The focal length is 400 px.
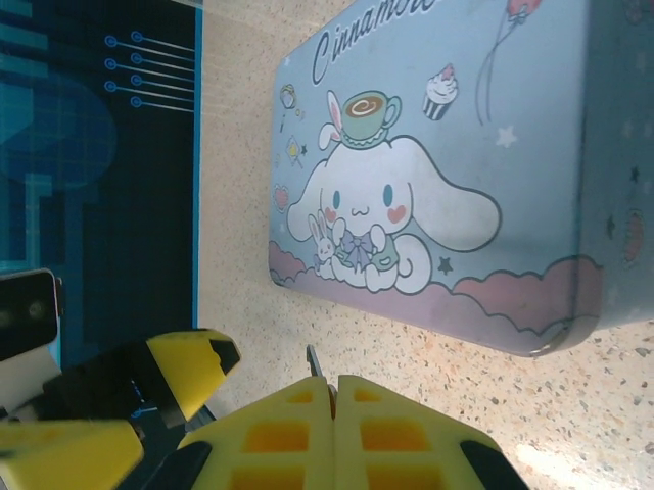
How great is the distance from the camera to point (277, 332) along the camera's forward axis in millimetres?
405

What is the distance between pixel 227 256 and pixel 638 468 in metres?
0.47

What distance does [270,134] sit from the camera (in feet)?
1.39

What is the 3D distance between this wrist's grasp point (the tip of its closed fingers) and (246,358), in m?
0.41

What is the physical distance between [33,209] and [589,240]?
73.3 cm

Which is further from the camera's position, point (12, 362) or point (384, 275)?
point (12, 362)

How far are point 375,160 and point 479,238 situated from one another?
5.6cm

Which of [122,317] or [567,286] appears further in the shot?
[122,317]

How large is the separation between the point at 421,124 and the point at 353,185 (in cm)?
4.3

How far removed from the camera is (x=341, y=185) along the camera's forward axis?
0.572 ft

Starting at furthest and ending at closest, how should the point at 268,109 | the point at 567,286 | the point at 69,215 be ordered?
the point at 69,215 → the point at 268,109 → the point at 567,286

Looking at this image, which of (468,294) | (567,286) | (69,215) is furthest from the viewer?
(69,215)

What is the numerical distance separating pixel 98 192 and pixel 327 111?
60.7 centimetres

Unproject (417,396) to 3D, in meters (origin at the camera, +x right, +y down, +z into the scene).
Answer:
(0.053, 0.088, 0.239)

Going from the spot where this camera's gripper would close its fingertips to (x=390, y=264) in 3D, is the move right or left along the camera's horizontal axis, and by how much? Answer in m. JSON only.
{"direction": "right", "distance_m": 0.022}

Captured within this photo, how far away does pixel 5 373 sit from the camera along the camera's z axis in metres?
0.20

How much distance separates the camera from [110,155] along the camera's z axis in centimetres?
66.3

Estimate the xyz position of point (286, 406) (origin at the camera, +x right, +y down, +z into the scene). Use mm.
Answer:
(-8, 30, 75)

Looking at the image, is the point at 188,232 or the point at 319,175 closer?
the point at 319,175

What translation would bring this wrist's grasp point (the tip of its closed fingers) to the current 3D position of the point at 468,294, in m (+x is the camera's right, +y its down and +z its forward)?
(0.040, -0.021, 0.025)

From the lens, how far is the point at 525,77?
0.335 ft

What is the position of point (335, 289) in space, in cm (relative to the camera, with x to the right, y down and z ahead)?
(0.3, 1.8, 17.8)

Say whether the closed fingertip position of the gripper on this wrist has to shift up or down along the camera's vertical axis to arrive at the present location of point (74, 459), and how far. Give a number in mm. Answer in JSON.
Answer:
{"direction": "down", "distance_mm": 38}

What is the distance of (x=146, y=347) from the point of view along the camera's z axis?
0.835 feet

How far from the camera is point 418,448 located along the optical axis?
0.07m

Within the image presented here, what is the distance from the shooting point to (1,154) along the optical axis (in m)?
0.59

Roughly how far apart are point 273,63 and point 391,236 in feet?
1.11
